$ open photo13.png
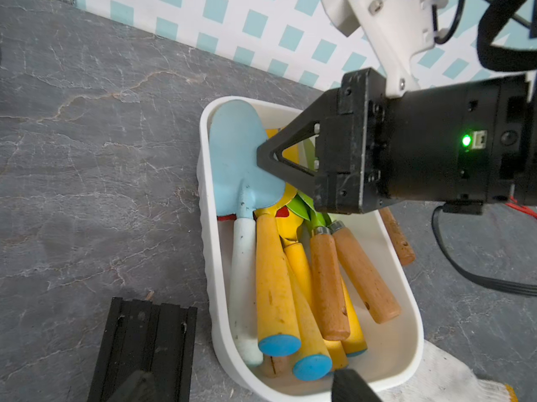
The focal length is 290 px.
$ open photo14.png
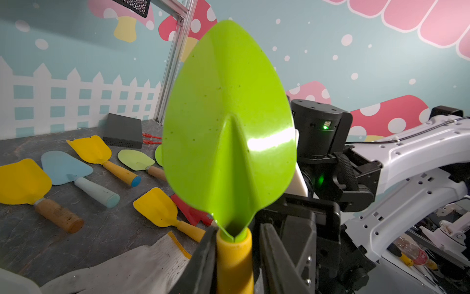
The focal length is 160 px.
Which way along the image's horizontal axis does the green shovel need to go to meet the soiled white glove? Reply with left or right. left
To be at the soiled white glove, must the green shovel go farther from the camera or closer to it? farther
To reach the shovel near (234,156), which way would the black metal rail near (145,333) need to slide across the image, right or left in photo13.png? right
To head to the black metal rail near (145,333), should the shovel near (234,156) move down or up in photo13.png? down
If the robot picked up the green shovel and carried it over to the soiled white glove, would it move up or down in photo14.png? down
